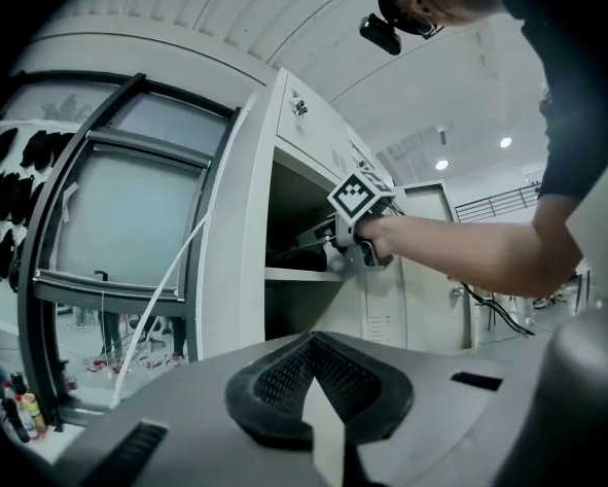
[request] Checking: how far is point (x=370, y=324) from my camera right now (mm)? Don't use digits.
[reply] Three hundred fourteen millimetres
[request] Estimate how far from the lens point (x=358, y=269) is. Use mm. Don't use digits.
[reply] Three hundred seventy-two millimetres
[request] depth of point (x=289, y=116)
Use mm. Don't use digits.
[reply] Three hundred four millimetres
[request] How much distance lies between point (x=188, y=146) and point (x=321, y=188), point to point (mm)? Don't use digits.
[reply] One thousand one hundred eighteen millimetres
[request] Does point (x=321, y=188) lie farther from the camera than point (x=207, y=132)? (yes/no)
[reply] No
[request] depth of point (x=374, y=214)
Use mm. Don't use digits.
[reply] Two hundred fifty-six millimetres
[request] In this picture, how far from the camera is point (x=188, y=146) (mm)? Don't use digits.
[reply] Eight hundred sixty-one millimetres
